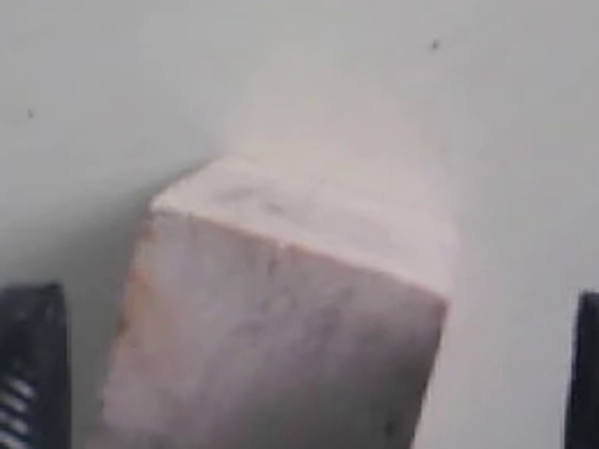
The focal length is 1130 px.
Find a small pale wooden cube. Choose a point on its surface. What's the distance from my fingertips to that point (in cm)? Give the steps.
Where the fingertips would meet: at (333, 373), depth ~ 12.0 cm
Small pale wooden cube: at (284, 307), depth ~ 13.0 cm
Ahead = object depth - fingertip depth = 13.0 - 12.0 = 1.0 cm
Right of the fingertips ~ -0.6 cm
Down from the fingertips ~ -0.5 cm
Total distance = sqrt(ahead**2 + right**2 + down**2) = sqrt(1.0**2 + (-0.6)**2 + (-0.5)**2) = 1.3 cm
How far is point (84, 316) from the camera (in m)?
0.18
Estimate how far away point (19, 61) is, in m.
0.18
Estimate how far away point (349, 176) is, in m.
0.17
